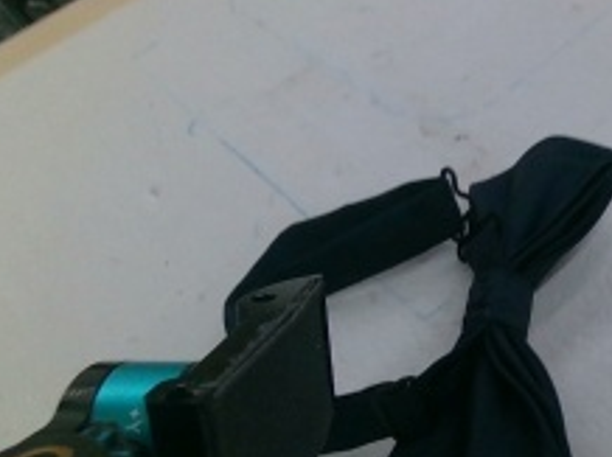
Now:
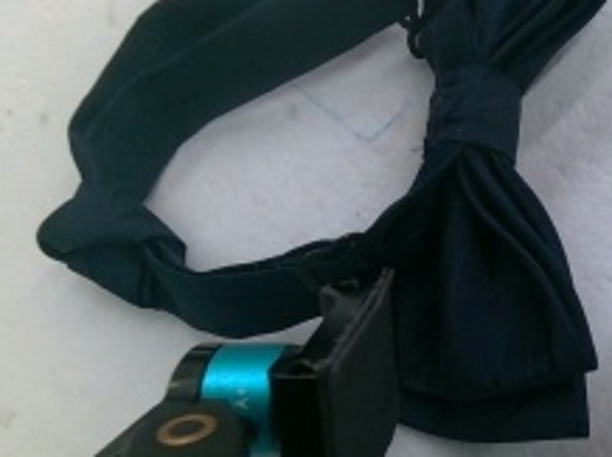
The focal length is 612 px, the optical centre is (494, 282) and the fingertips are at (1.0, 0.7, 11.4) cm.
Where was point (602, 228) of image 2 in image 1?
[592, 386]
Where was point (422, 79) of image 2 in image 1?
[465, 277]
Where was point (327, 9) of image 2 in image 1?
[403, 231]
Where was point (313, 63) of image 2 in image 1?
[390, 263]
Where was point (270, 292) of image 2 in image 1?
[353, 418]
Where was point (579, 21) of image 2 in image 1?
[575, 239]
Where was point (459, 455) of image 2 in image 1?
out of view
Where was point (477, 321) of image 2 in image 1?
[492, 446]
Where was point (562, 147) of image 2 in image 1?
[565, 326]
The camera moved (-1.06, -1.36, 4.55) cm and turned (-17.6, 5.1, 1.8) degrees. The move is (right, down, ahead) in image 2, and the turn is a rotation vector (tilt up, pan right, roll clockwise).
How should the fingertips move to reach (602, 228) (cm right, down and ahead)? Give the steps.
Match in image 1: (592, 386)
Lens distortion: small
Corrected for the turn = (592, 386) rotated by (17.6, -5.1, -1.8) degrees = (536, 194)
Disparity in x = 536 - 602 = -66 px
Pixels from centre = 536 - 494 = 42 px
Depth = (focal length · move right - pixels from centre · move ahead) / disparity = (612 · (-1.06) - 42 · 4.55) / (-66) = (-648.72 - 191.1) / (-66) = -839.82 / (-66) = 12.7 cm
Right of the camera = (x - centre x) · depth / focal length = (602 - 494) · 12.7 / 612 = 2.2 cm
Down from the camera = (y - centre y) · depth / focal length = (228 - 282) · 12.7 / 612 = -1.1 cm
From the fingertips = (right, down, depth) - fingertips = (2.2, -1.1, 12.7) - (1.0, 0.7, 11.4) = (1.2, -1.8, 1.3) cm
Between the fingers? no
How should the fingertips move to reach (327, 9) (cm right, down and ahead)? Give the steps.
Match in image 1: (403, 231)
Lens distortion: small, but there's too little parallax to triangulate reliably
Depth by eye ≈ 12.7 cm
Right of the camera = (x - centre x) · depth / focal length = (327 - 494) · 12.7 / 612 = -3.5 cm
Down from the camera = (y - centre y) · depth / focal length = (9 - 282) · 12.7 / 612 = -5.7 cm
From the fingertips = (right, down, depth) - fingertips = (-3.5, -5.7, 12.7) - (1.0, 0.7, 11.4) = (-4.5, -6.4, 1.3) cm
Between the fingers? no
